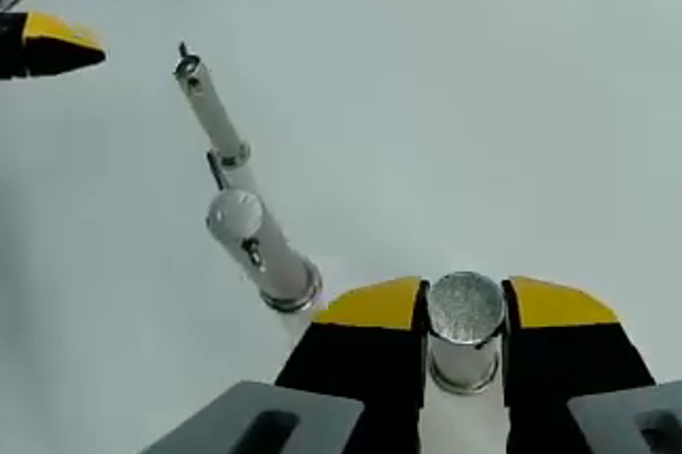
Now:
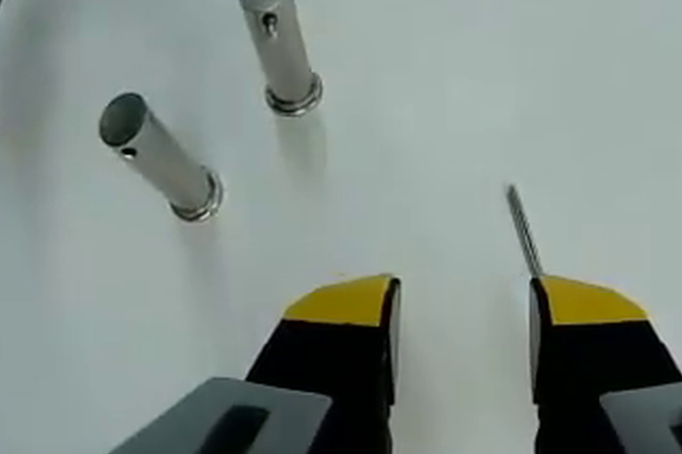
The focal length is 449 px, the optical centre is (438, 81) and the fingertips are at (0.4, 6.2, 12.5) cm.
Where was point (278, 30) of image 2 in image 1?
[264, 256]
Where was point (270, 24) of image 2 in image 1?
[253, 251]
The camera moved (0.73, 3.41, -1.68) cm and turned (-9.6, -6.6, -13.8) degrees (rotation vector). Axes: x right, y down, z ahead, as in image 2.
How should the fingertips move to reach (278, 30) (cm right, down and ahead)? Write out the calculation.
Match in image 1: (264, 256)
Lens distortion: too large to triangulate
Estimated depth ≈ 14.9 cm
Right of the camera ≈ -5.6 cm
Down from the camera ≈ -1.8 cm
From the fingertips = (right, down, depth) − fingertips = (-5.6, -1.8, 14.9) − (0.4, 6.2, 12.5) = (-6.0, -8.0, 2.4) cm
Between the fingers? no
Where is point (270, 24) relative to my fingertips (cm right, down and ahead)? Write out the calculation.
Match in image 1: (253, 251)
Lens distortion: too large to triangulate
Estimated depth ≈ 14.7 cm
Right of the camera ≈ -5.9 cm
Down from the camera ≈ -2.0 cm
From the fingertips = (right, down, depth) − fingertips = (-5.9, -2.0, 14.7) − (0.4, 6.2, 12.5) = (-6.3, -8.2, 2.2) cm
Between the fingers? no
